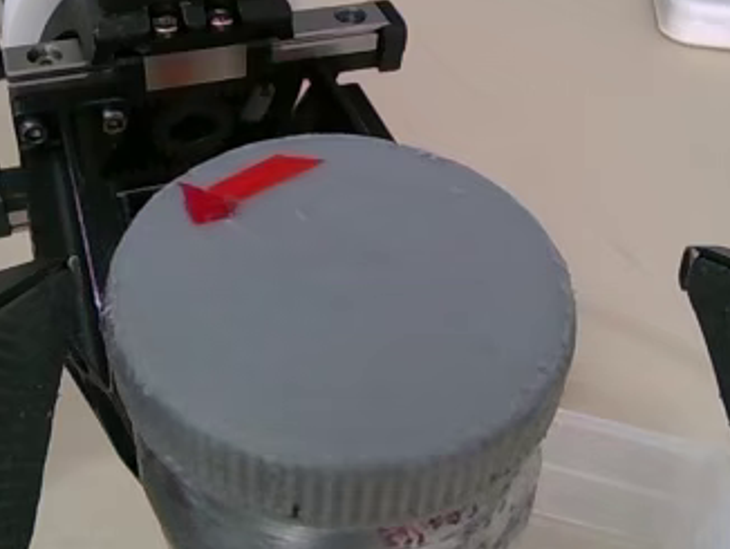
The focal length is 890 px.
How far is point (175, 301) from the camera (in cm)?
8.8
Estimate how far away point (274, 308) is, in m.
0.086
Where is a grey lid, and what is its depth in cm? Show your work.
Pixel: (343, 355)
Edge pixels: (110, 274), (562, 387)
Apparent size = √((562 - 110)² + (387 - 274)²) = 466 px
Actual size ≈ 4.6 cm
Depth = focal length · actual size / apparent size = 890 · 4.6 / 466 = 8.8 cm
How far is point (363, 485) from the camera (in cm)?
7.5
